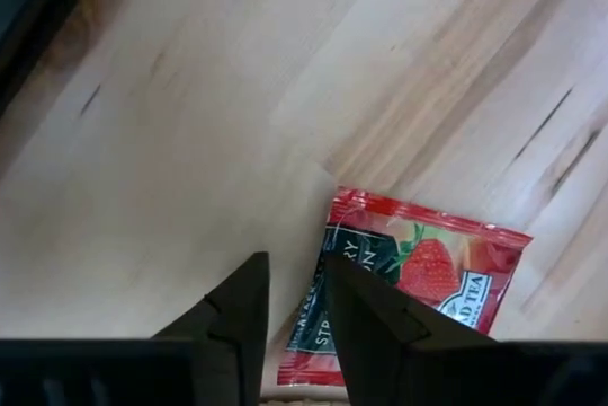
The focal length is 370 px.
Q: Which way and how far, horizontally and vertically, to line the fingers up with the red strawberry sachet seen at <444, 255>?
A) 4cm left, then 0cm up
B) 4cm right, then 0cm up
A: B) 4cm right, then 0cm up
